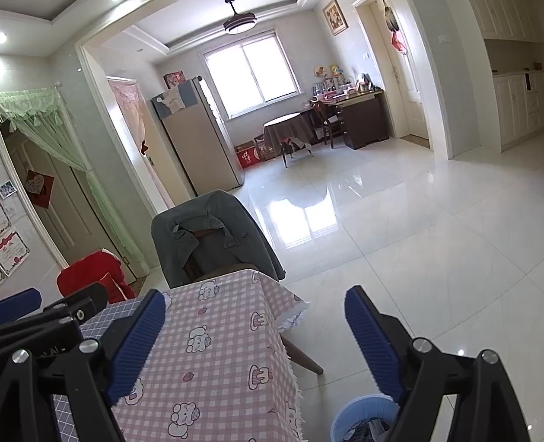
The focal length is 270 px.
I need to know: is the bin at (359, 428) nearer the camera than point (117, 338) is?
No.
